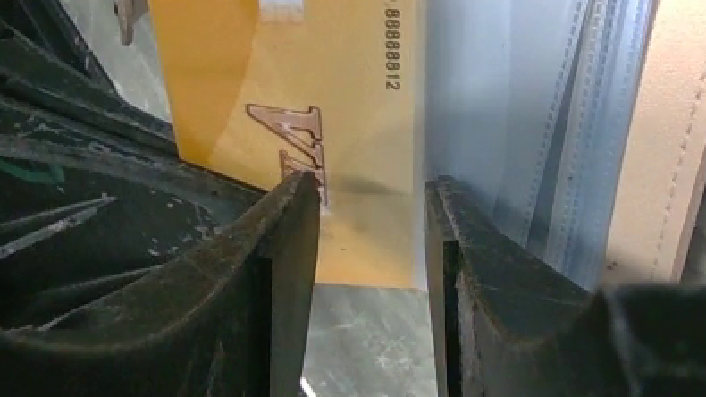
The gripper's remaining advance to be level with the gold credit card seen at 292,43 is 1.0 centimetres.
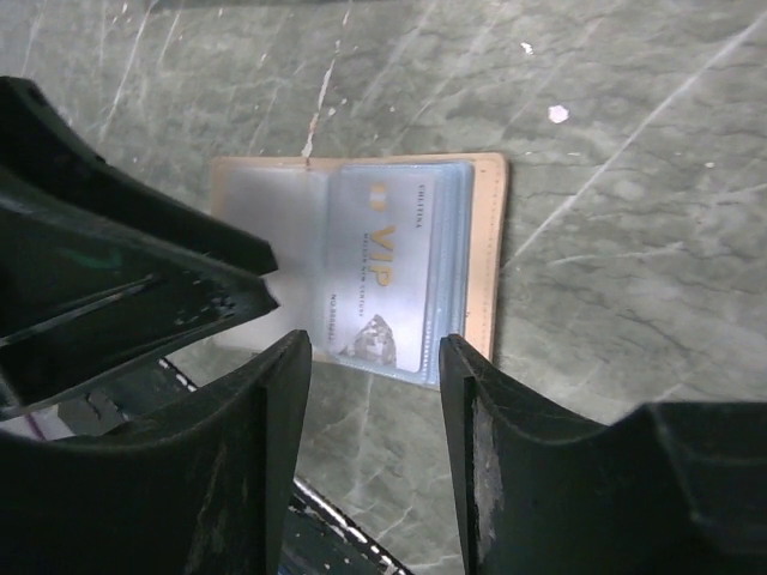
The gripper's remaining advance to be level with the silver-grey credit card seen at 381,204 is 8.0 centimetres.
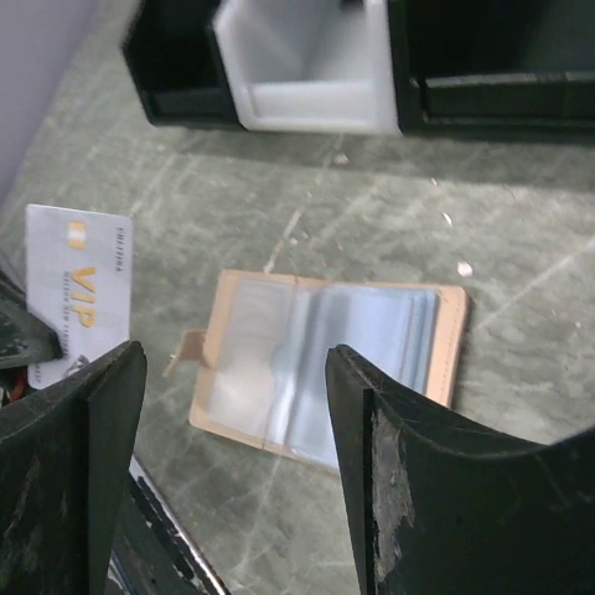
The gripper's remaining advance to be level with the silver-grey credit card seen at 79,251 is 6.0 centimetres.
